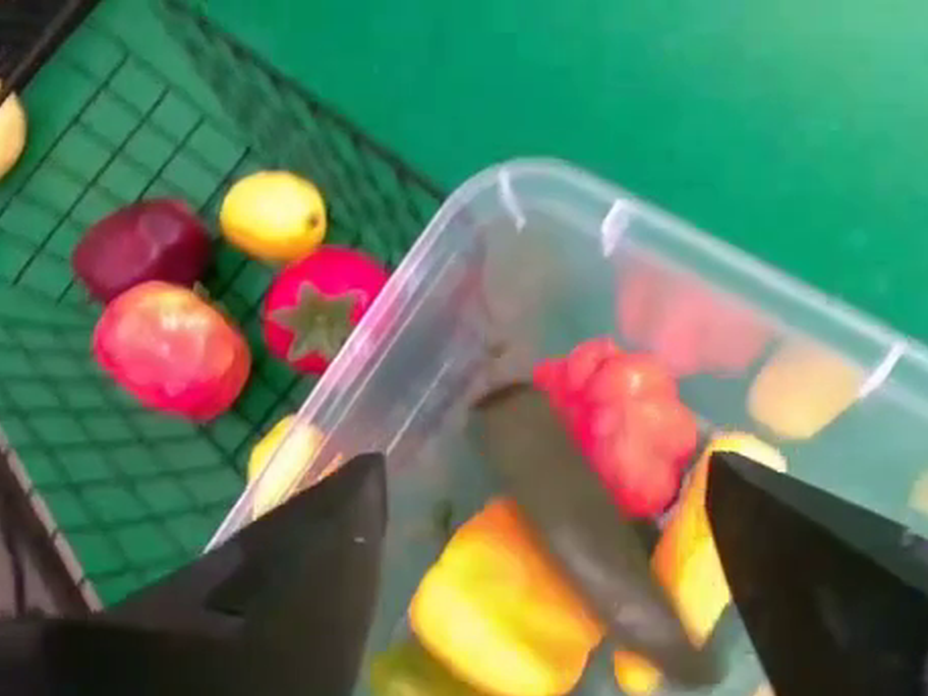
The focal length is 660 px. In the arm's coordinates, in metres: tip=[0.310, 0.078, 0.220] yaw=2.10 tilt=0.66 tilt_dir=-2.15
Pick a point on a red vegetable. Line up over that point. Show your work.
Red vegetable: pixel (625, 416)
Where the gripper would land: (648, 497)
Gap right in the picture ≈ -0.006 m
Gap up in the picture ≈ 0.028 m
Picture right, in the arm's axes = (cos(yaw), sin(yaw)) = (cos(2.10), sin(2.10)) = (-0.505, 0.863)
Picture up, in the arm's axes = (-sin(yaw), cos(yaw)) = (-0.863, -0.505)
Move = gap right × picture right + gap up × picture up = -0.006 × (-0.505, 0.863) + 0.028 × (-0.863, -0.505) = (-0.021, -0.019) m
Goal = tip + move = (0.310, 0.078) + (-0.021, -0.019) = (0.289, 0.059) m
Length of the move = √((-0.021)² + (-0.019)²) = 0.028 m
Lined up already (within 0.02 m)? 0.028 ≥ 0.02, so no
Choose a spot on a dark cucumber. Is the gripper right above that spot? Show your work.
Dark cucumber: pixel (568, 517)
Where the gripper would land: (648, 497)
Gap right in the picture ≈ -0.022 m
Gap up in the picture ≈ -0.007 m
Picture right, in the arm's axes = (cos(yaw), sin(yaw)) = (cos(2.10), sin(2.10)) = (-0.505, 0.863)
Picture up, in the arm's axes = (-sin(yaw), cos(yaw)) = (-0.863, -0.505)
Move = gap right × picture right + gap up × picture up = -0.022 × (-0.505, 0.863) + (-0.007) × (-0.863, -0.505) = (0.017, -0.015) m
Goal = tip + move = (0.310, 0.078) + (0.017, -0.015) = (0.327, 0.063) m
Length of the move = √(0.017² + (-0.015)²) = 0.023 m
Lined up (within 0.02 m)? 0.023 ≥ 0.02, so no
